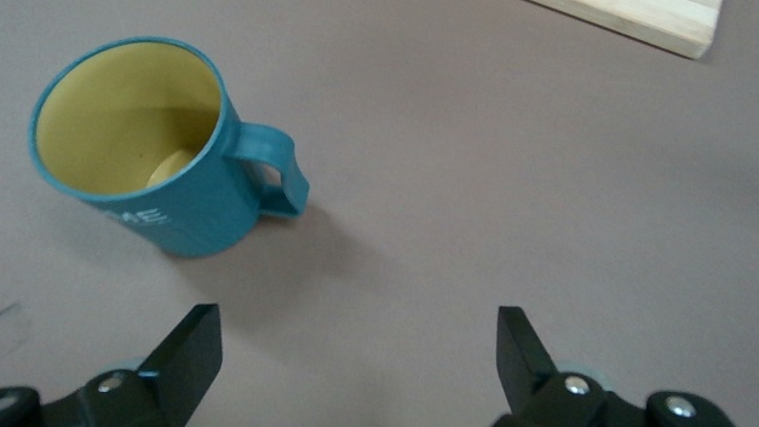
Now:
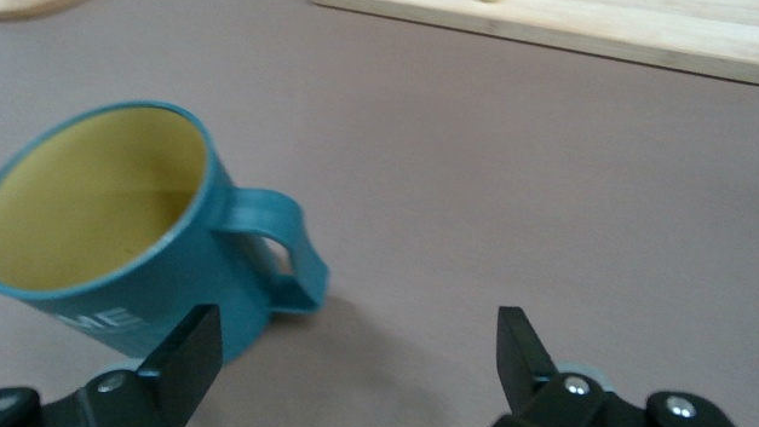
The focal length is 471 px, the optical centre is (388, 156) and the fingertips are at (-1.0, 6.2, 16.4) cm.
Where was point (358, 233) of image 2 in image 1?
[335, 154]
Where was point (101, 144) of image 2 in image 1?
[121, 70]
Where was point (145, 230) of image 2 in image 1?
[155, 138]
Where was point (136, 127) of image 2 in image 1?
[151, 58]
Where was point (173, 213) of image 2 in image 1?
[180, 127]
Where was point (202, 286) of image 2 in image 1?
[213, 194]
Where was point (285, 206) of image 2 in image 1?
[281, 141]
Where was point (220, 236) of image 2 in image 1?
[228, 160]
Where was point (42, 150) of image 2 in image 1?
[75, 74]
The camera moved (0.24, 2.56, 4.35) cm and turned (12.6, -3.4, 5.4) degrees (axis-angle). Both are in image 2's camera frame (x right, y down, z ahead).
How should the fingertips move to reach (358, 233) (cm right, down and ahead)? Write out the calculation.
Same point in image 1: (335, 154)
Lens distortion: small
With the camera's turn undone = (335, 154) rotated by (-12.6, 3.4, -5.4) degrees = (367, 263)
Parallax in y = 263 - 233 = 30 px
Pixels from centre = 263 - 156 = 107 px
Depth = (focal length * move down - pixels from centre * move ahead) / parallax = (471 * 2.56 - 107 * 4.35) / 30 = (1205.76 - 465.45) / 30 = 740.31 / 30 = 24.7 cm
Right of the camera = (x - centre x) * depth / focal length = (358 - 388) * 24.7 / 471 = -1.6 cm
Down from the camera = (y - centre y) * depth / focal length = (233 - 156) * 24.7 / 471 = 4.0 cm
From the fingertips = (right, down, depth) - fingertips = (-1.6, 4.0, 24.7) - (-1.0, 6.2, 16.4) = (-0.6, -2.2, 8.3) cm
Would closing now pinch that exact spot? no
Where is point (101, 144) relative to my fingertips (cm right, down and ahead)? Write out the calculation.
Same point in image 1: (121, 70)
Lens distortion: small
With the camera's turn undone = (121, 70) rotated by (-12.6, 3.4, -5.4) degrees = (157, 199)
Parallax in x = 157 - 101 = 56 px
Pixels from centre = 157 - 388 = -231 px
Depth = (focal length * move right - pixels from centre * move ahead) / parallax = (471 * 0.24 - (-231) * 4.35) / 56 = (113.04 - (-1004.85)) / 56 = 1117.89 / 56 = 20.0 cm
Right of the camera = (x - centre x) * depth / focal length = (101 - 388) * 20.0 / 471 = -12.2 cm
Down from the camera = (y - centre y) * depth / focal length = (144 - 156) * 20.0 / 471 = -0.5 cm
From the fingertips = (right, down, depth) - fingertips = (-12.2, -0.5, 20.0) - (-1.0, 6.2, 16.4) = (-11.2, -6.7, 3.6) cm
Would closing now pinch that exact spot? no
